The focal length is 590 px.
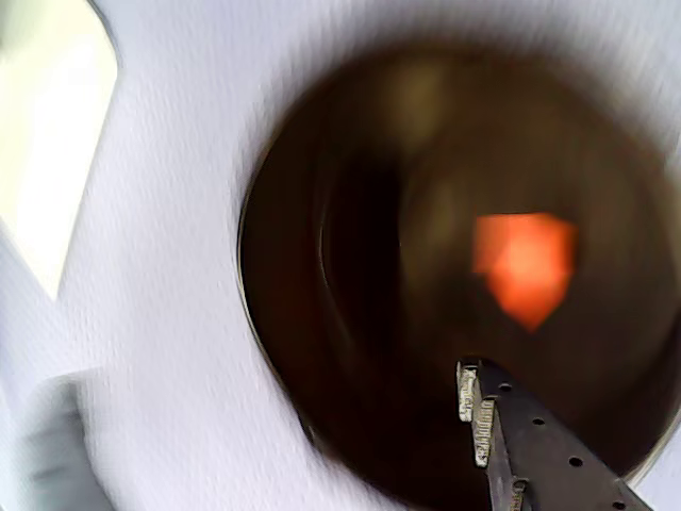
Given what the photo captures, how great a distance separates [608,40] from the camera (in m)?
0.241

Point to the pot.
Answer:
(320, 267)

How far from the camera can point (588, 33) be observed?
0.796 feet
